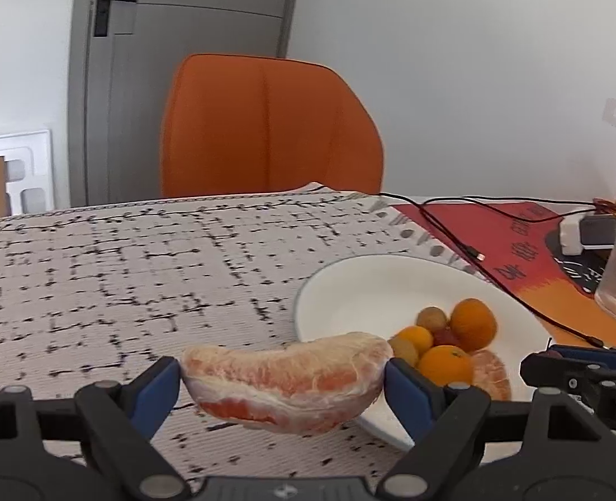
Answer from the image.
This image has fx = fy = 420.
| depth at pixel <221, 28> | 58 in. |
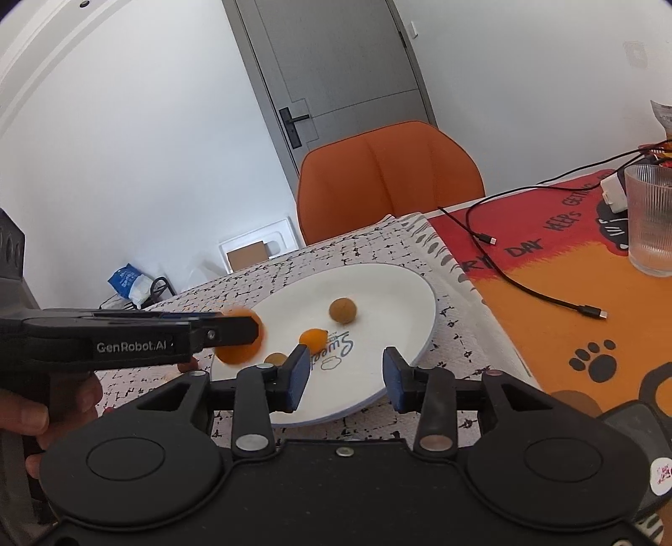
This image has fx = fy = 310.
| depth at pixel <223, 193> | 66 in. |
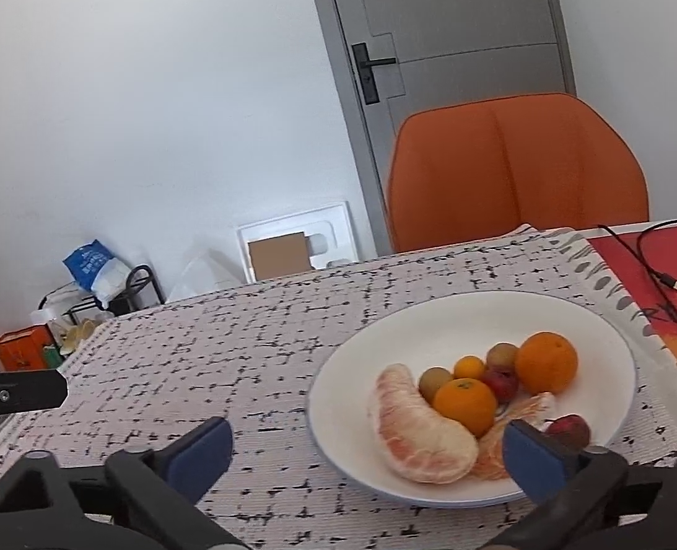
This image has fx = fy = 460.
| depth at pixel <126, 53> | 65 in. |
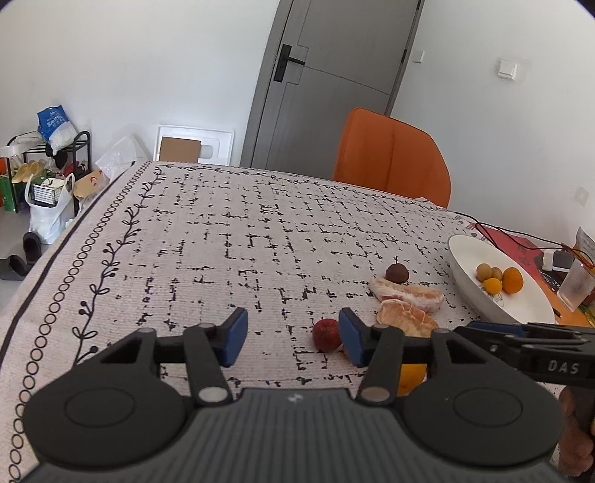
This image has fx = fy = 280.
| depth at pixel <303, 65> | 54 in. |
